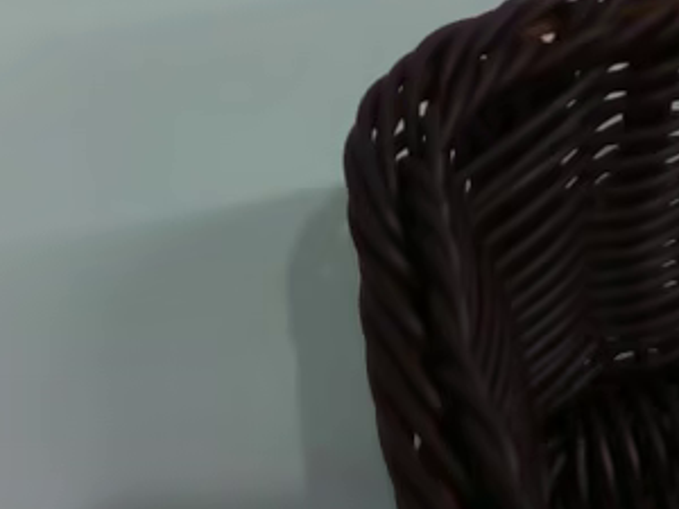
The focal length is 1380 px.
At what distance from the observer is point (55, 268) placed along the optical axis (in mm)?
353

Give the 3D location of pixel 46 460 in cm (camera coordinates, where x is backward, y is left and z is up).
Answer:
(-32.3, 6.9, -4.9)

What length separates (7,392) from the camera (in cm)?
33.3

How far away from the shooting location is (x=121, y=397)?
0.33 metres

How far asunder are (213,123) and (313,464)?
10.5cm

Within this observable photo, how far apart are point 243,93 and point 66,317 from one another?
0.277 ft

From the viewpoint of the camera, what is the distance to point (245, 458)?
1.063 feet

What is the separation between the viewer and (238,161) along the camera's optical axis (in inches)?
14.61

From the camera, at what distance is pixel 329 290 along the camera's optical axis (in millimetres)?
349

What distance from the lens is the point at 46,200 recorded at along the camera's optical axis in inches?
14.38

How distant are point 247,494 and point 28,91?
0.14 m

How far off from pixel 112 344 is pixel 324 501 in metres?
0.07

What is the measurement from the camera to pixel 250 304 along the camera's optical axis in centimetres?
34.7

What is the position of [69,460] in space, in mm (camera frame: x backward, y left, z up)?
(-323, 63, -49)
